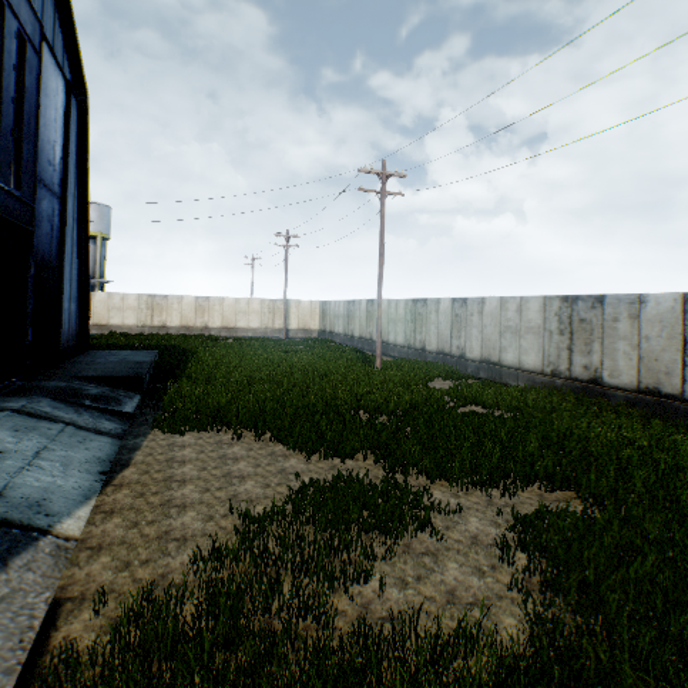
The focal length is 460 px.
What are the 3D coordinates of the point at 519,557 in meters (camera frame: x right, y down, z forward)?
(2.01, 2.44, 5.72)

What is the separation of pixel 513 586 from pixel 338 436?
17.0 ft

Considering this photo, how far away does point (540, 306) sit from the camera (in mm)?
17669

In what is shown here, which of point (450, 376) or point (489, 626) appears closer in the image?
point (489, 626)

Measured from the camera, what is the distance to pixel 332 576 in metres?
5.22

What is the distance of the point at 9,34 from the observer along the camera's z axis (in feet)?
32.8

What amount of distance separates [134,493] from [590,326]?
14478 millimetres

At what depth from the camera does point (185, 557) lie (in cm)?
559

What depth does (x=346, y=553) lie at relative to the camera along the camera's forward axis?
5.84 meters

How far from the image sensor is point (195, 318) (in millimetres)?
40841

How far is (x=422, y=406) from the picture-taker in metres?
13.2

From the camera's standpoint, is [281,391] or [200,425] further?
[281,391]

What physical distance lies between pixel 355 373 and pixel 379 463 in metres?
9.65

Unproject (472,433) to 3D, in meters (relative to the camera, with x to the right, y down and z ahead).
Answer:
(2.74, 1.89, 10.36)

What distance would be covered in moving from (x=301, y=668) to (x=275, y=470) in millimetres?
5230

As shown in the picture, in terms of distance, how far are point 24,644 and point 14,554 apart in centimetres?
164

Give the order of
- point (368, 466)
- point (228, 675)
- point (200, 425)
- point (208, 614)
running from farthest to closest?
point (200, 425) > point (368, 466) > point (208, 614) > point (228, 675)

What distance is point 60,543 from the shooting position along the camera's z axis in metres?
5.60

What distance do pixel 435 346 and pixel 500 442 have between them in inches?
605

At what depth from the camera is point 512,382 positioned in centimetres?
1918

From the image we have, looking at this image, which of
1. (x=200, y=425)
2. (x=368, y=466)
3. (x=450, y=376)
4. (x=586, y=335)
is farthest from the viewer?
(x=450, y=376)

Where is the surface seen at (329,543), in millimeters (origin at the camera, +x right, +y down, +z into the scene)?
(-199, 2373, 5759)

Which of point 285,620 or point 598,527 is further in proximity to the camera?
point 598,527
